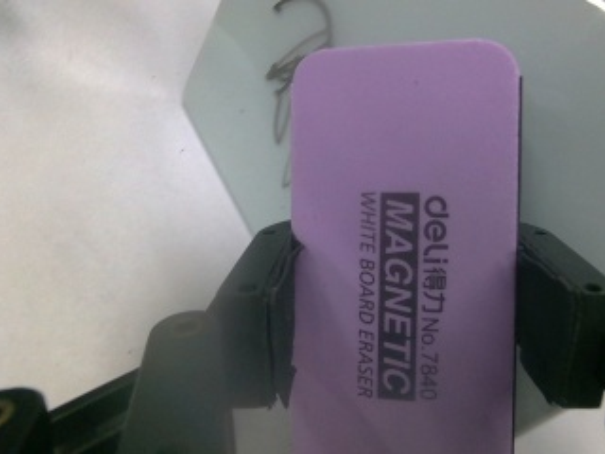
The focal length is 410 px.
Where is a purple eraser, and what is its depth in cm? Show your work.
Pixel: (405, 108)
Edges: (306, 246), (516, 247)
Span in the image = √((516 − 306)² + (247 − 246)²) = 210 px
True span ≈ 4.0 cm
Depth = focal length × true span ÷ span in the image = 410 × 4.0 ÷ 210 = 7.8 cm
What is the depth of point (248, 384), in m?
0.07
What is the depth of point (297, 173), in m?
0.08
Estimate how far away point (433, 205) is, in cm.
7.7
